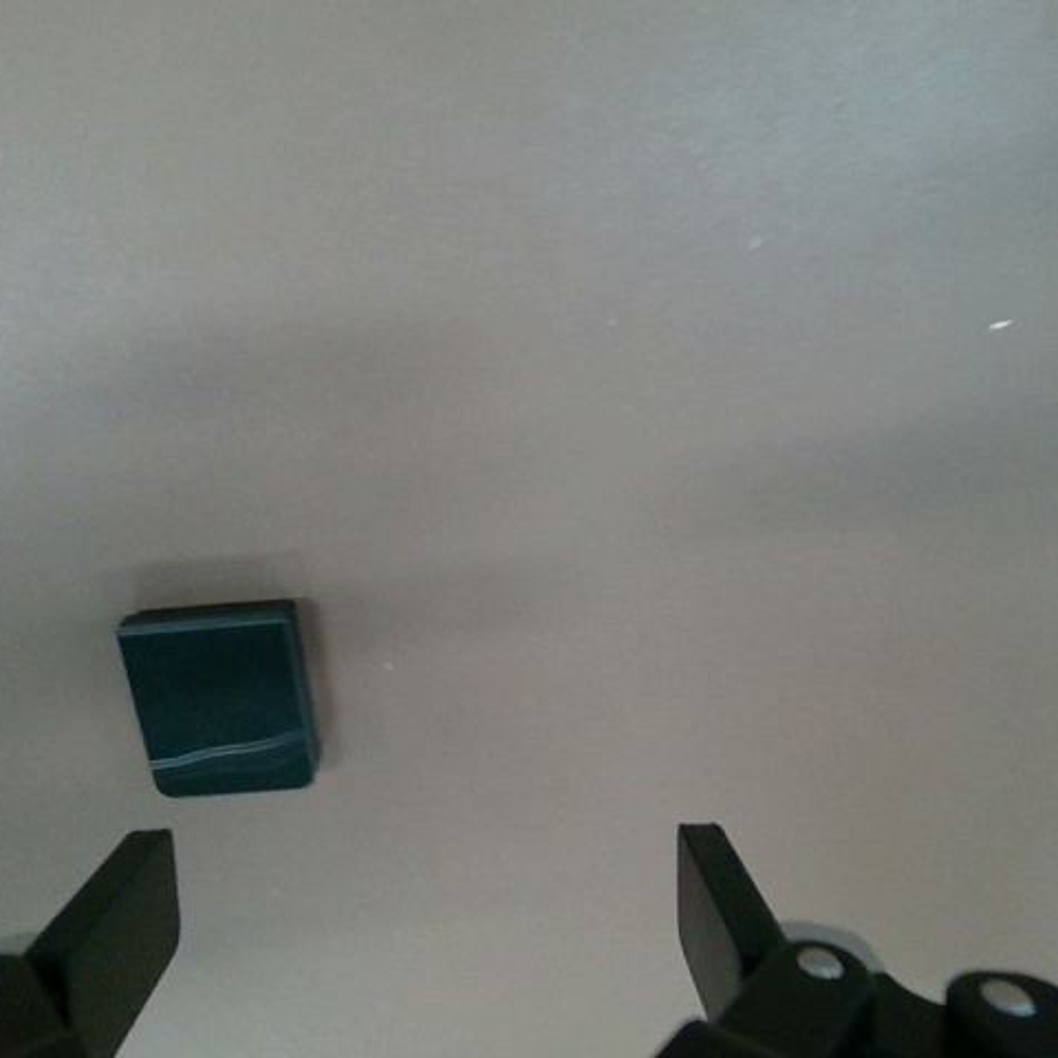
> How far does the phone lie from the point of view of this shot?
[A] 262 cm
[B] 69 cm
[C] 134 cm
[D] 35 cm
D
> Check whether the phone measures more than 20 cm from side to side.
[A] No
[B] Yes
A
